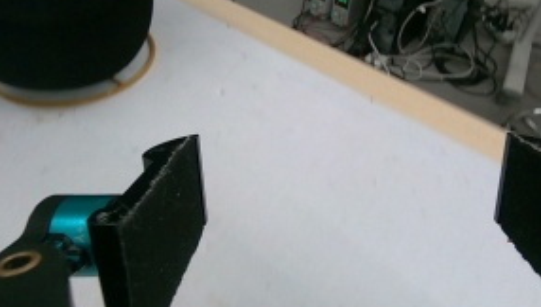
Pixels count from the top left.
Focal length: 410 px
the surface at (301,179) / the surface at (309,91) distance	11.3 centimeters
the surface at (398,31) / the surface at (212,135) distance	135.2 centimeters
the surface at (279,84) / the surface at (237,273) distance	20.8 centimeters
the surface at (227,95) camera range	40.6 centimeters
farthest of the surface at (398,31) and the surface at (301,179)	the surface at (398,31)
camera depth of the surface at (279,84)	42.1 centimeters
